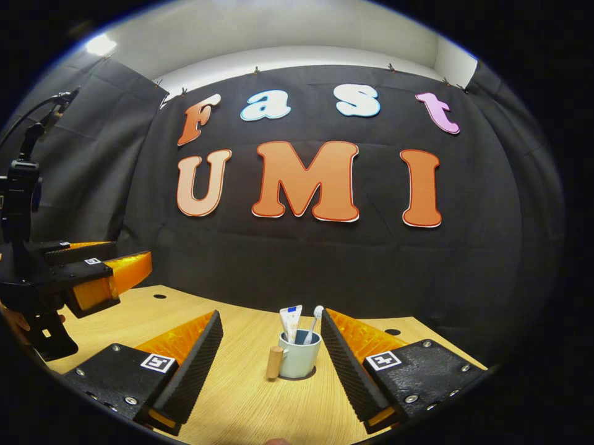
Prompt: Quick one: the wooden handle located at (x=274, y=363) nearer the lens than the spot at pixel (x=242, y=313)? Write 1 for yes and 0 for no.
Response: 1

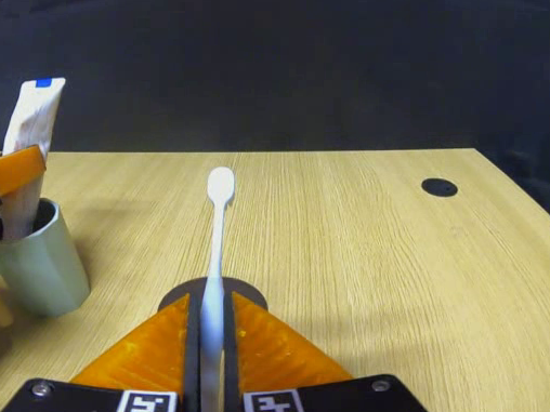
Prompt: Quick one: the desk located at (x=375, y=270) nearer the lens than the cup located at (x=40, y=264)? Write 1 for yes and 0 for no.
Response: 0

